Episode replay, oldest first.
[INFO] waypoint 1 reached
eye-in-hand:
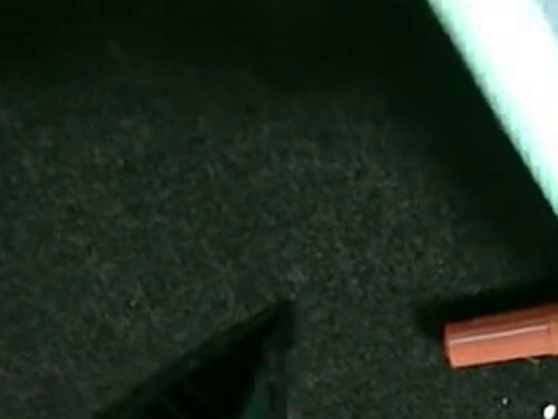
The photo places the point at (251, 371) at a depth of 0.12 metres.
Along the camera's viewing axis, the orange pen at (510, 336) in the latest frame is 0.18 metres out.
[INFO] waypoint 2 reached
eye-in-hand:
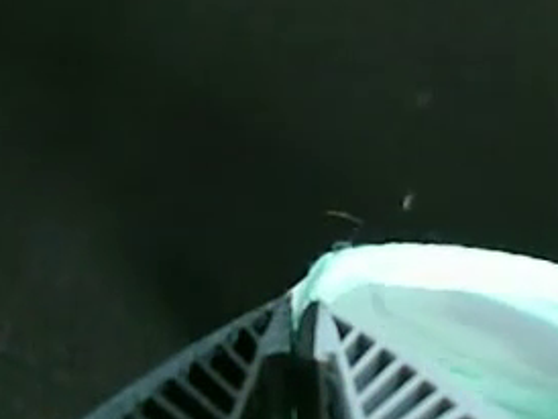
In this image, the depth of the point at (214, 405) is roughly 0.12 metres.
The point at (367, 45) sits 0.28 metres from the camera.
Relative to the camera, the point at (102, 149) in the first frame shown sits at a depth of 0.18 metres.
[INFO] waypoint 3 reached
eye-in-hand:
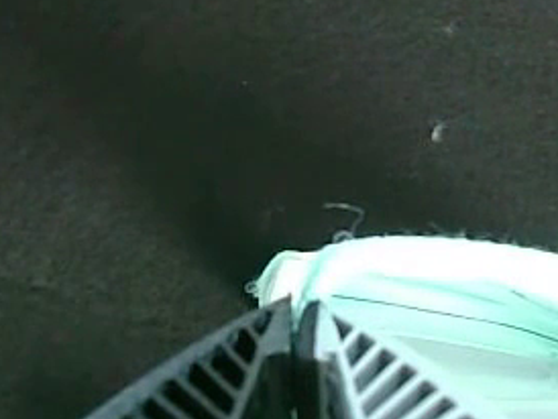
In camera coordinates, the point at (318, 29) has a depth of 0.26 metres.
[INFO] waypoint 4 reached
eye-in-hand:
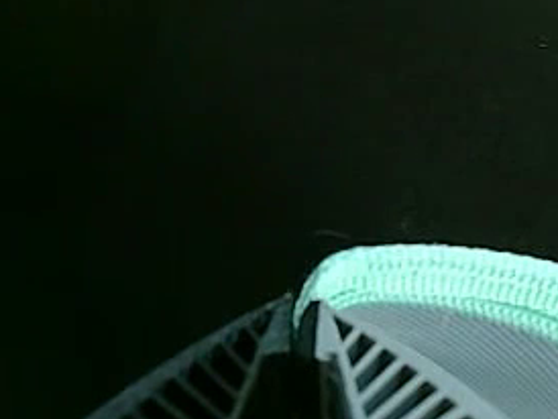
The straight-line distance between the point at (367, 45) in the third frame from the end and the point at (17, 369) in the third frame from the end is 0.14 metres.
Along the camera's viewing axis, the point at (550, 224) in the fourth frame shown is 0.24 metres out.
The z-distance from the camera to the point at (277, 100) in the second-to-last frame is 0.25 metres.
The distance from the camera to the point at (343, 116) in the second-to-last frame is 0.25 metres.
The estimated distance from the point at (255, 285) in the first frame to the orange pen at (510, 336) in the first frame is 0.05 metres.
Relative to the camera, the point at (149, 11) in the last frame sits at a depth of 0.25 metres.
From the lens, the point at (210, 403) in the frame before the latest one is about 0.12 metres away.
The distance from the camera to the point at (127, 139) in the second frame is 0.28 metres.
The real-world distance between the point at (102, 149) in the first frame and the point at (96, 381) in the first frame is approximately 0.05 metres.
